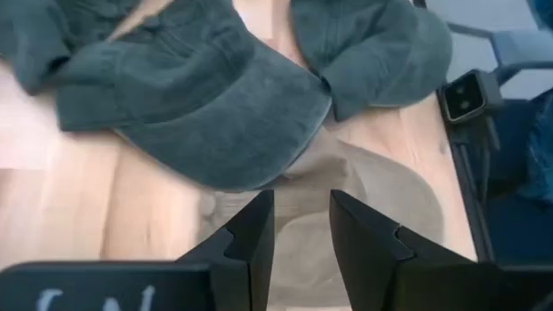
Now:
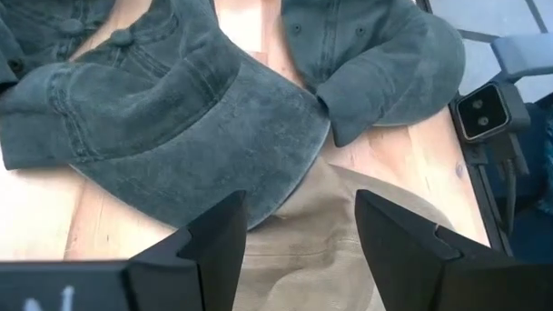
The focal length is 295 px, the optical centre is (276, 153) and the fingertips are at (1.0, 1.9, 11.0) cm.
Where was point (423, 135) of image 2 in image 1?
[412, 117]
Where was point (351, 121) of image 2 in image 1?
[350, 99]
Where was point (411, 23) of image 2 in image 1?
[404, 16]
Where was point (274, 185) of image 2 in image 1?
[284, 148]
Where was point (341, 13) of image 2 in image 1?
[344, 6]
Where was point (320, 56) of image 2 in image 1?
[324, 44]
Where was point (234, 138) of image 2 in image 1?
[252, 109]
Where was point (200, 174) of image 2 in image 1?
[222, 138]
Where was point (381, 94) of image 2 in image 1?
[376, 77]
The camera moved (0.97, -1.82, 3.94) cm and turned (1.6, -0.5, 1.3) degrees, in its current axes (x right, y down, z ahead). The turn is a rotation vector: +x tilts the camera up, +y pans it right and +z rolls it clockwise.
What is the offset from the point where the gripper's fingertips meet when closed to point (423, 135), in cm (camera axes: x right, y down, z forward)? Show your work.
Same point in image 1: (412, 117)
Lens distortion: small, but the shift is too small to rely on once the turn is undone
Estimated depth ≈ 29.1 cm
Right of the camera = (x - centre x) · depth / focal length = (423 - 276) · 29.1 / 295 = 14.5 cm
Down from the camera = (y - centre y) · depth / focal length = (135 - 153) · 29.1 / 295 = -1.8 cm
Offset = (right, down, depth) - fingertips = (14.5, -1.8, 29.1) - (1.0, 1.9, 11.0) = (13.5, -3.7, 18.1) cm
Is that point where the fingertips would close? no
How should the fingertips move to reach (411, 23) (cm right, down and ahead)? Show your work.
Same point in image 1: (404, 16)
Lens distortion: small
With the camera's turn undone = (404, 16) rotated by (-1.6, 0.5, -1.3) degrees = (402, 23)
Shift in x = 402 - 411 = -9 px, too small to triangulate
Estimated depth ≈ 24.8 cm
Right of the camera ≈ 11.5 cm
Down from the camera ≈ -11.1 cm
Offset = (right, down, depth) - fingertips = (11.5, -11.1, 24.8) - (1.0, 1.9, 11.0) = (10.5, -13.0, 13.8) cm
Is that point where the fingertips would close? no
